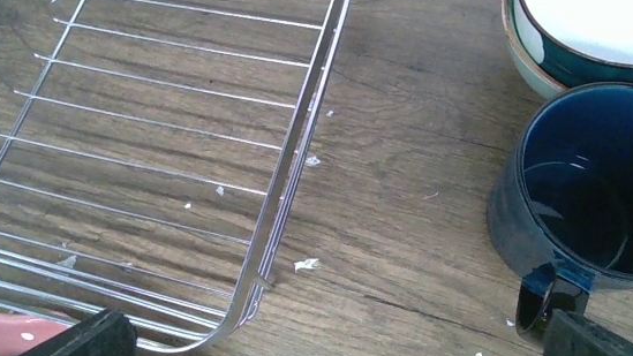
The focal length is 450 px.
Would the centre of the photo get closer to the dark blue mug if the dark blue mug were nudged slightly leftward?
yes
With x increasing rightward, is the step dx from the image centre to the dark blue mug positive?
yes
